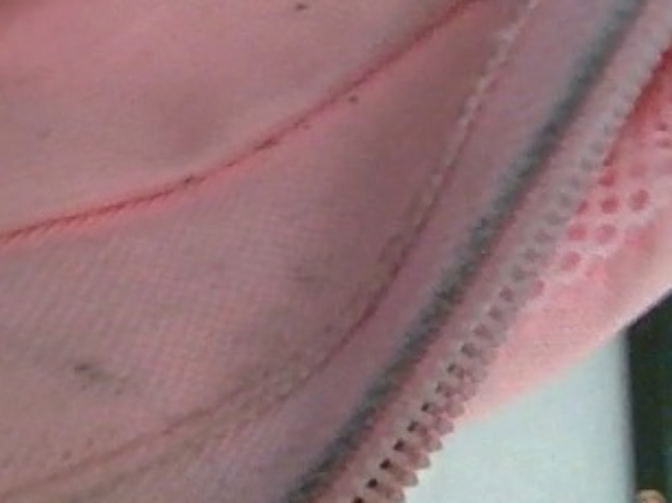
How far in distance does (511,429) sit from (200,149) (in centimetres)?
11.3

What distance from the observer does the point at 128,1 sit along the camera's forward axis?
0.144 metres

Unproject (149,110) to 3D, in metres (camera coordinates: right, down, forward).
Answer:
(-0.030, -0.023, 0.137)

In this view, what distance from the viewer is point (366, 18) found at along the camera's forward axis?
0.500 ft

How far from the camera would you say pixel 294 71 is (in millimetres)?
146

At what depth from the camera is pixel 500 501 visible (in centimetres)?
20.9

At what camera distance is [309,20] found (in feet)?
0.493

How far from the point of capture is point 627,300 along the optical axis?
0.131m

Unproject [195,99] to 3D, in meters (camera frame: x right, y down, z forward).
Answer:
(-0.023, -0.025, 0.140)

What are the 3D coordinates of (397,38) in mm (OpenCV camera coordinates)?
(10, -37, 152)

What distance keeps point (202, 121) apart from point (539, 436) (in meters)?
0.122

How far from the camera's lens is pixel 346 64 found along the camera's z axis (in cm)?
14.9

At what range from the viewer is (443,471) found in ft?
0.660

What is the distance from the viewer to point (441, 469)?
0.658 ft
